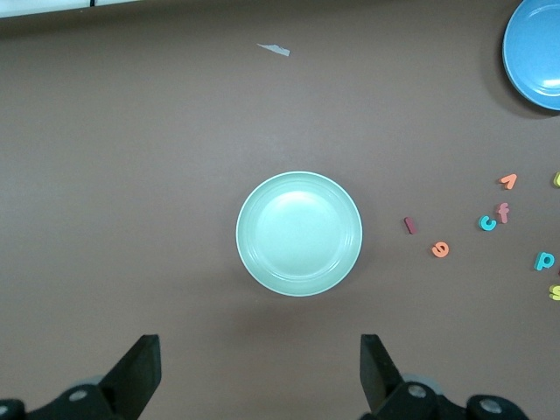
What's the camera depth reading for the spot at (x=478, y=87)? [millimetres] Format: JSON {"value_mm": 545}
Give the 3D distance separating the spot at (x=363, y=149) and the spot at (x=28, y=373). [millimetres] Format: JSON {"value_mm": 671}
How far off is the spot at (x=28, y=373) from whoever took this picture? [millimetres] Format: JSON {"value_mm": 565}
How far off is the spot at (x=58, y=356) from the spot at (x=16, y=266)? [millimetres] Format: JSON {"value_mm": 166}
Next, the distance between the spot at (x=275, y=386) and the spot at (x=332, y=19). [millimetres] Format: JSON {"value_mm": 609}
